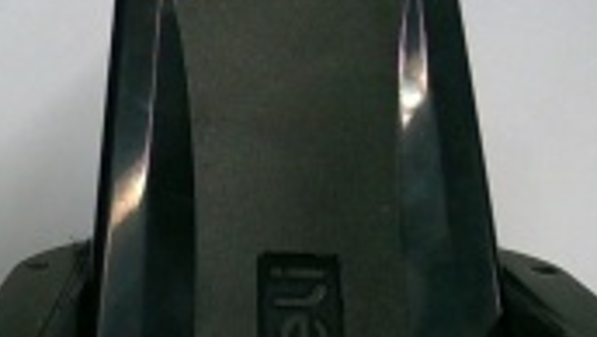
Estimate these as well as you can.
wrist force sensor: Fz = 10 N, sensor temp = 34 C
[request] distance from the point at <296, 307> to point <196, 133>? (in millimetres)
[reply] The real-world distance between the point at <296, 307> and point <196, 133> is approximately 25 millimetres.
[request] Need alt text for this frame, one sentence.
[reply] Close-up of black hardware with glossy sides and a matte centre panel against a plain pale background.
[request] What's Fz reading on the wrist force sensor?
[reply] 10 N
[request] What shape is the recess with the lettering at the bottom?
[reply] Roughly rectangular, cut off by the frame edge
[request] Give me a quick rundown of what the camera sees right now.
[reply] A large black piece of hardware, probably part of the gripper, fills the middle of the view, with a matte dark grey panel between glossy sides. Darker parts stick out at the lower left and right. Behind it is a plain pale grey surface with no separate objects on it.
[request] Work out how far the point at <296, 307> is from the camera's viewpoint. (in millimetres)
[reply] The point at <296, 307> is at a depth of 80 millimetres.
